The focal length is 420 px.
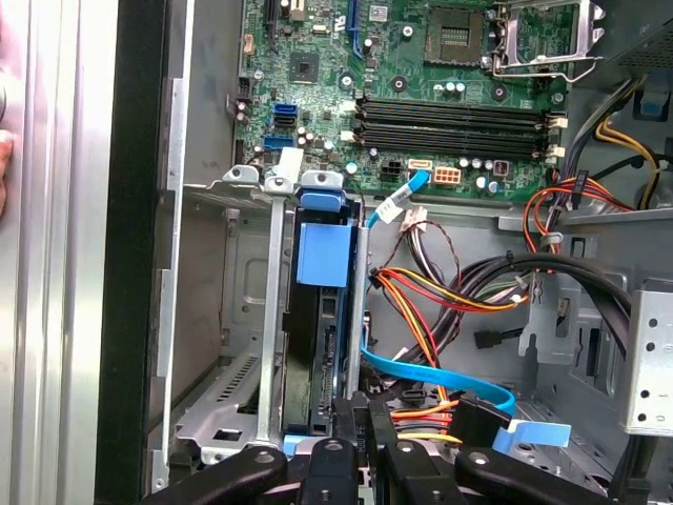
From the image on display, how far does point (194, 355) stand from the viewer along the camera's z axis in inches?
10.06

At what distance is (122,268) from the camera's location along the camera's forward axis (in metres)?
0.163

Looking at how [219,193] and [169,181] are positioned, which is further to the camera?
[219,193]

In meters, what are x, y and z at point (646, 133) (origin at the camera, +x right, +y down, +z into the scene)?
(0.241, -0.097, 0.320)

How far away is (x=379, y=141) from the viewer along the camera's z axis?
311 millimetres

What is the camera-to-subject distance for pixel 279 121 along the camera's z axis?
12.14 inches

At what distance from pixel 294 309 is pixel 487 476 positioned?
10.5 cm

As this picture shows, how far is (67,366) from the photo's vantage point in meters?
0.345

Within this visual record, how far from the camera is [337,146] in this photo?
12.39 inches

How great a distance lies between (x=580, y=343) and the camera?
0.325 meters

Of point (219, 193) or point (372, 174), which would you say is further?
point (372, 174)

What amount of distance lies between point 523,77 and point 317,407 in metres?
0.282

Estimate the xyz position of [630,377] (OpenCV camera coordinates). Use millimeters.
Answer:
(125, 51, 175)

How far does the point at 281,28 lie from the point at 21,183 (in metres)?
0.245

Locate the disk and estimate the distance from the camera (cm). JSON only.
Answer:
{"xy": [318, 264], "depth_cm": 17.8}

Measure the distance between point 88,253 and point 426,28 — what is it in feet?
1.052

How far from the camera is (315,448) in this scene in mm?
110

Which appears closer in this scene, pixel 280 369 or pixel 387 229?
pixel 280 369
